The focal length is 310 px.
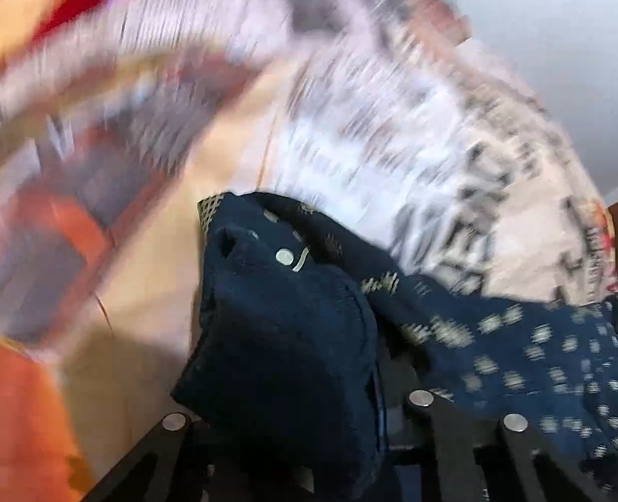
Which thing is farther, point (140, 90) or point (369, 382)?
point (140, 90)

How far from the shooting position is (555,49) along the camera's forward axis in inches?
32.08

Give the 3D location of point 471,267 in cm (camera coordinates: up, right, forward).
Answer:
(-1.1, 11.3, 19.4)

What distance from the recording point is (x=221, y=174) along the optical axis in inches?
6.66

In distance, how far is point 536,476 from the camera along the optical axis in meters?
0.039

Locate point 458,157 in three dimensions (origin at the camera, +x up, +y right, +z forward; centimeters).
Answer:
(6.9, 10.6, 19.7)

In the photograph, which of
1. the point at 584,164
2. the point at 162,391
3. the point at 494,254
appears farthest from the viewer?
the point at 584,164

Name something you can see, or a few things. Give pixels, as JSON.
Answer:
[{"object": "dark navy garment", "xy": [289, 349]}]

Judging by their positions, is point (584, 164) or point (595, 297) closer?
point (595, 297)

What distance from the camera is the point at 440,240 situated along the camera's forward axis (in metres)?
0.195

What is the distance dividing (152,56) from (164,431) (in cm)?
21.2

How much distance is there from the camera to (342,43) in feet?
0.894

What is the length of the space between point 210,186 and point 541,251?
249 mm

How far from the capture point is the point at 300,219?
140 mm

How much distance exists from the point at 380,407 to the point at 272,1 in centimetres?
36.5

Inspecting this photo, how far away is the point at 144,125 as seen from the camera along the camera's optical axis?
0.143m

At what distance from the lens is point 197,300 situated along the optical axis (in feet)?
0.452

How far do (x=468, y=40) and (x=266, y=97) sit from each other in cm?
45.4
